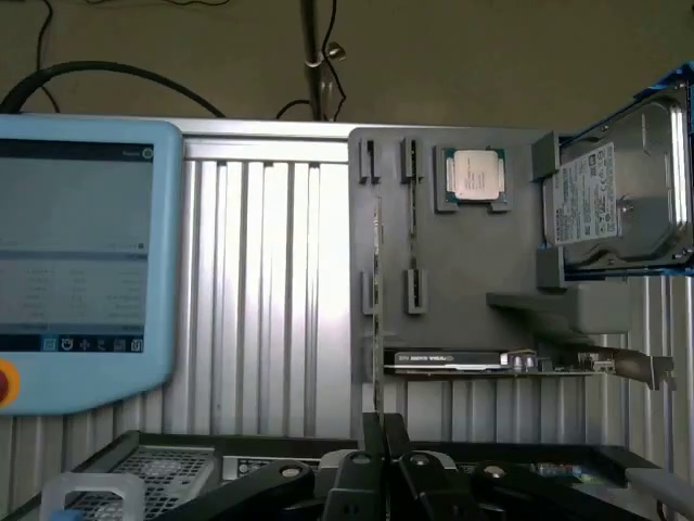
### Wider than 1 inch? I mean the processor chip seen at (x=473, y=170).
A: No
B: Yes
B

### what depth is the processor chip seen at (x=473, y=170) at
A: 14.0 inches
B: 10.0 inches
A

